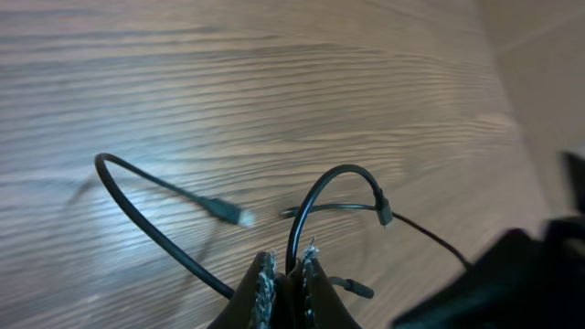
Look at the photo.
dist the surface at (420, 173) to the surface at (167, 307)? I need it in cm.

36.1 centimeters.

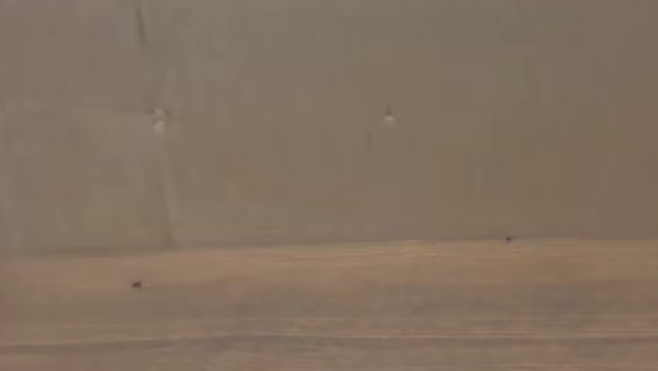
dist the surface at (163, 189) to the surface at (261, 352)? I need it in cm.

21.9 centimeters.

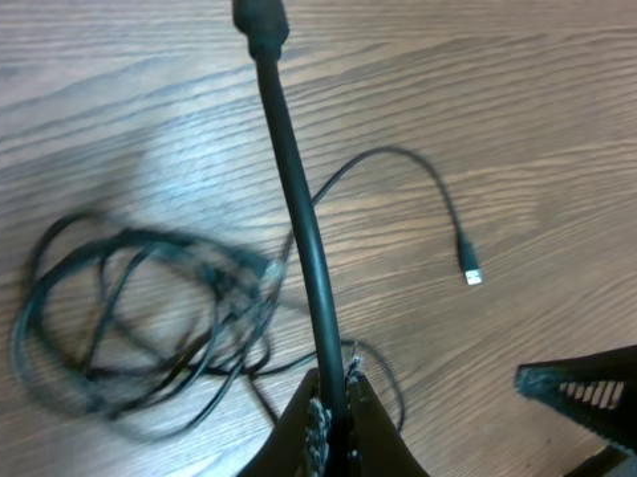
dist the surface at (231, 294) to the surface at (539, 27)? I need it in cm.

39.7 centimeters.

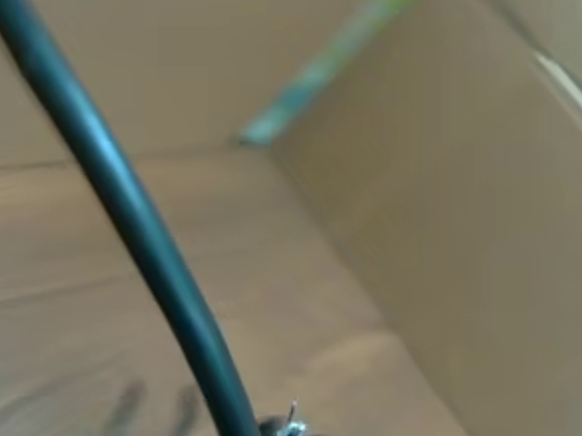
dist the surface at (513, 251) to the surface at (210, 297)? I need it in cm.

45.1 centimeters.

